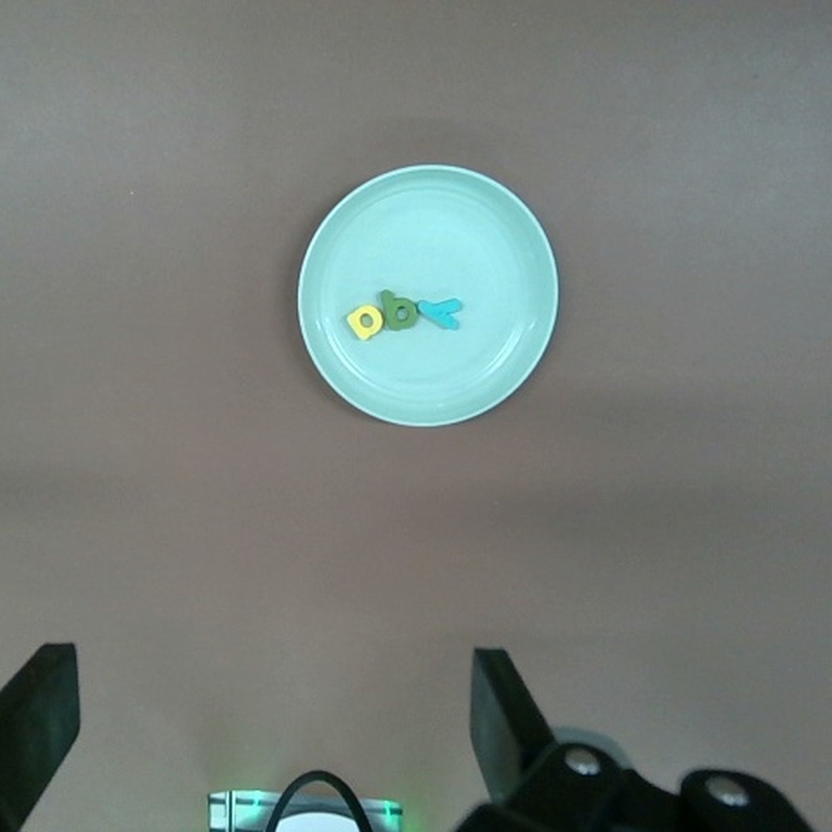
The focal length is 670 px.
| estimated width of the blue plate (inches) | 7.8 |
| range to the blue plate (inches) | 20.5 |
